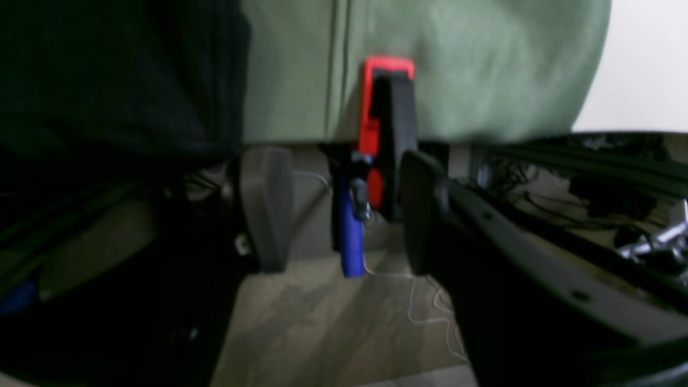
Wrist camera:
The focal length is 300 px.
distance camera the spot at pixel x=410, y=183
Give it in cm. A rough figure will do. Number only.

10

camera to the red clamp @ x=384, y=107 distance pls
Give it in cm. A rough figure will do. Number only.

15

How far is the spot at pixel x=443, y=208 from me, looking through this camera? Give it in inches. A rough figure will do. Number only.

3

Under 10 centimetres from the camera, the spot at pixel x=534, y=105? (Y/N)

N

